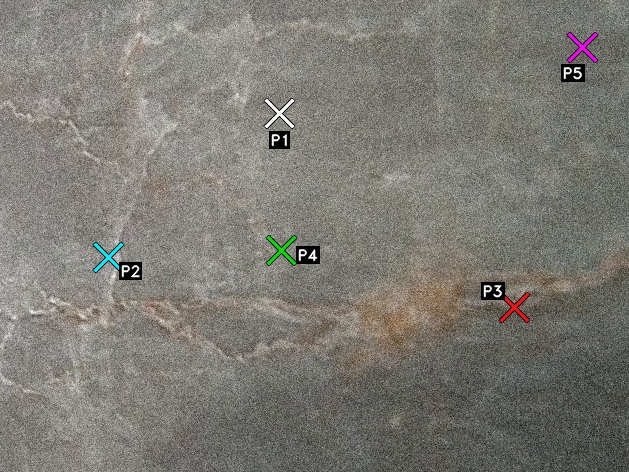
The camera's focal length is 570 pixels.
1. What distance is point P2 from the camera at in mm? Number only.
126
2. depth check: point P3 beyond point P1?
no
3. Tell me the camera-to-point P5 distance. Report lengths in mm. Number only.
102
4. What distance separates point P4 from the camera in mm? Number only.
111
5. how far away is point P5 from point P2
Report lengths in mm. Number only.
89
